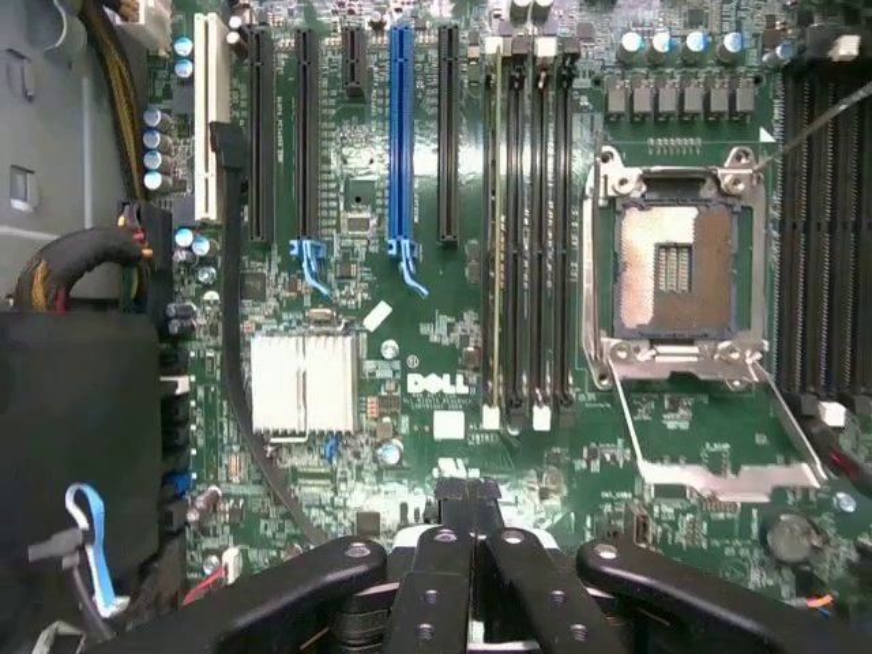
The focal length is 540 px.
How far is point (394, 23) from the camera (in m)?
0.231
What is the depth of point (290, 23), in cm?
23.4
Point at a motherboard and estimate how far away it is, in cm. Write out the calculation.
Location: (512, 279)
Endpoints: (176, 300), (778, 300)
Size in pixels = 778 - 176 = 602 px
True size: about 26.3 cm
Depth = focal length * true size / size in pixels = 540 * 26.3 / 602 = 23.6 cm
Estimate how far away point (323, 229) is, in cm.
23.6
